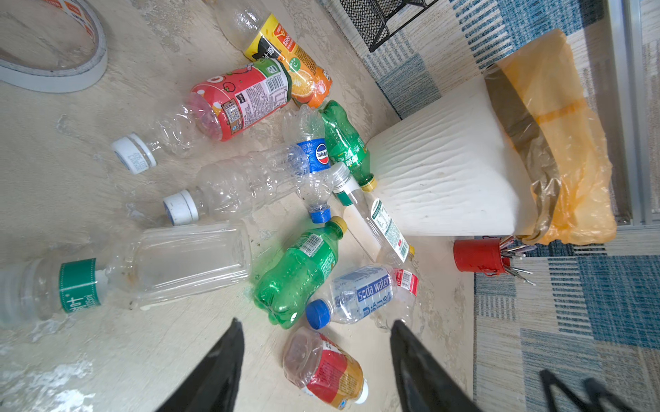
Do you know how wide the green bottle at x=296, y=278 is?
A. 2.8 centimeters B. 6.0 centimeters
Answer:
B. 6.0 centimeters
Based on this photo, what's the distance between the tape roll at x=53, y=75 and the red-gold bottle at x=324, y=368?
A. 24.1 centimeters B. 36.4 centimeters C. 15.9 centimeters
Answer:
B. 36.4 centimeters
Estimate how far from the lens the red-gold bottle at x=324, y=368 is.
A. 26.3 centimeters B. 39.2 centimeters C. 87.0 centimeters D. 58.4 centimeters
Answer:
A. 26.3 centimeters
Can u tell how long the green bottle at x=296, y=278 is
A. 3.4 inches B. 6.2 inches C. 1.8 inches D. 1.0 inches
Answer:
B. 6.2 inches
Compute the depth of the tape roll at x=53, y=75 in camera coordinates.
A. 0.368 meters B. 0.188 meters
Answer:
B. 0.188 meters
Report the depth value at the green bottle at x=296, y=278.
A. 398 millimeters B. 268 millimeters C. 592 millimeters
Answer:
B. 268 millimeters
